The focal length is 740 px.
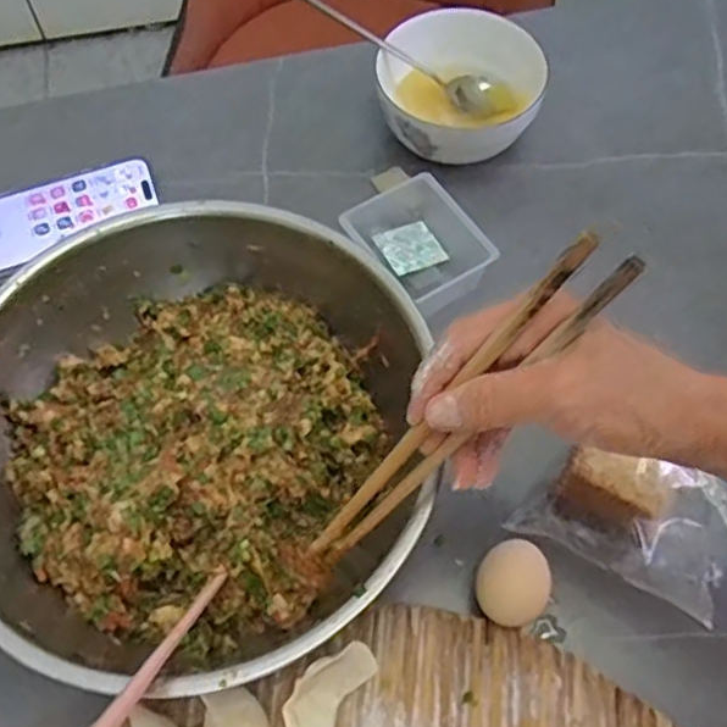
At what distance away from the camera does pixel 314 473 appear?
0.429 meters

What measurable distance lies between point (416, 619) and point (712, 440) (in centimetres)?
20.0

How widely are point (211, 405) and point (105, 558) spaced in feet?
0.324

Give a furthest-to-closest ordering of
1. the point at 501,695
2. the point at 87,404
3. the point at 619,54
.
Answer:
the point at 619,54, the point at 87,404, the point at 501,695

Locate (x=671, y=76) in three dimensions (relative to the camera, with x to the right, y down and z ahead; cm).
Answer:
(26.7, -24.9, 63.7)

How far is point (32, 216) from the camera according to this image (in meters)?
0.551

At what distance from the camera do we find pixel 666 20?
675mm

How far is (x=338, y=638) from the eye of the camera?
1.355 feet

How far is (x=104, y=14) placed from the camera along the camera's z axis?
1658 millimetres

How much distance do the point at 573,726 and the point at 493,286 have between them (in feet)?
0.923

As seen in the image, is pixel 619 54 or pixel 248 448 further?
pixel 619 54

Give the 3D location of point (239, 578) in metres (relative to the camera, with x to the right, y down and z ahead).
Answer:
(-0.068, 0.117, 0.408)

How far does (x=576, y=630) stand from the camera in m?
0.451

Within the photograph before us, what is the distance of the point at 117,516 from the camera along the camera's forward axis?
1.310 feet

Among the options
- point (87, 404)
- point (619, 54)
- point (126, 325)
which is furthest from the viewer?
point (619, 54)

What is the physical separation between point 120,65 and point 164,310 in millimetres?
1425

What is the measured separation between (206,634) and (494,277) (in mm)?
303

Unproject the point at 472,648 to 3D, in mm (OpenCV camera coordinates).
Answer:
(60, 156, 413)

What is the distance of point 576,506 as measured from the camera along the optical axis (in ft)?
1.416

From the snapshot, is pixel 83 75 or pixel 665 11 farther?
pixel 83 75

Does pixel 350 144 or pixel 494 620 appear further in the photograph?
pixel 350 144

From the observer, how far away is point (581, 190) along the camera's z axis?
0.570 m

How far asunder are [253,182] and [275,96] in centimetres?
9.2
